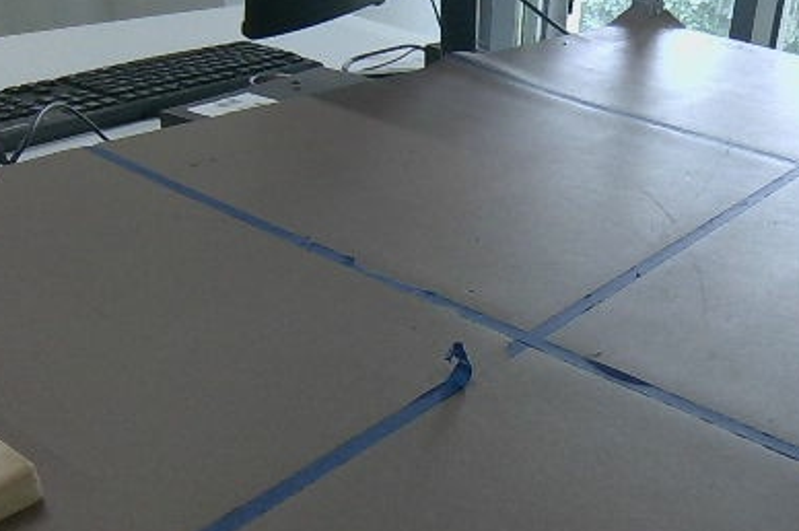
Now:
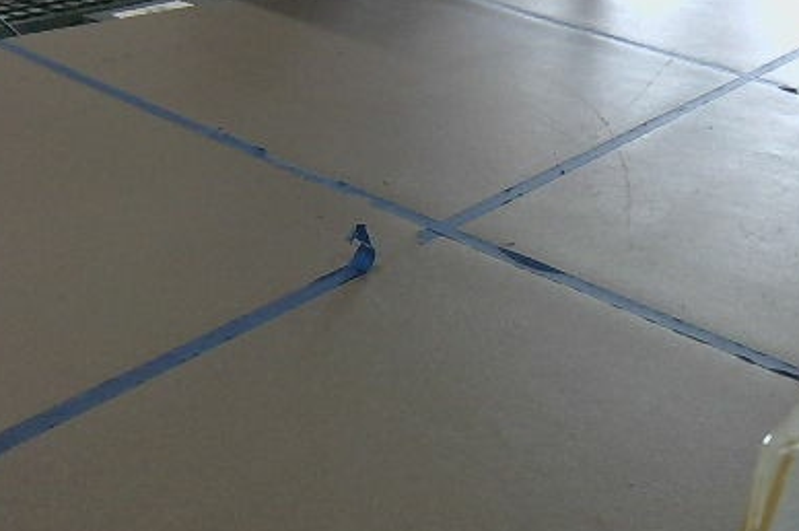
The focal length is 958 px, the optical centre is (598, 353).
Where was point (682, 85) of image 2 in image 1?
[743, 177]
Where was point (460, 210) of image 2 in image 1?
[545, 320]
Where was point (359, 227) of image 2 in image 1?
[456, 345]
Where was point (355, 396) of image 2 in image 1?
[467, 523]
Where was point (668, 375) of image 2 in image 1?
[763, 495]
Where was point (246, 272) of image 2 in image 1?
[349, 390]
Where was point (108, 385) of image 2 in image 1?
[233, 515]
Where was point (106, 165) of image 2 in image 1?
[205, 278]
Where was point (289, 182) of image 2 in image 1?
[379, 292]
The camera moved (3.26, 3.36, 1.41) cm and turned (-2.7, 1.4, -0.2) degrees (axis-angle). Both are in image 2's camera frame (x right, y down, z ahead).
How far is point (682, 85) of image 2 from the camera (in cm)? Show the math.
Same point in image 1: (743, 177)
Lens distortion: small
Without the rotation = (743, 177) rotated by (2.7, -1.4, 0.2) degrees = (721, 131)
Shift in y = 131 - 85 = 46 px
Pixels from centre = 131 - 353 = -222 px
Depth = (focal length * move down - pixels from centre * move ahead) / shift = (958 * 3.36 - (-222) * 1.41) / 46 = (3218.88 - (-313.02)) / 46 = 3531.9 / 46 = 76.8 cm
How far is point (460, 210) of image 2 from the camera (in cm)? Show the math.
Same point in image 1: (545, 320)
Lens distortion: small
Without the rotation = (545, 320) rotated by (2.7, -1.4, 0.2) degrees = (521, 274)
Shift in y = 274 - 210 = 64 px
Pixels from centre = 274 - 353 = -79 px
Depth = (focal length * move down - pixels from centre * move ahead) / shift = (958 * 3.36 - (-79) * 1.41) / 64 = (3218.88 - (-111.39)) / 64 = 3330.27 / 64 = 52.0 cm
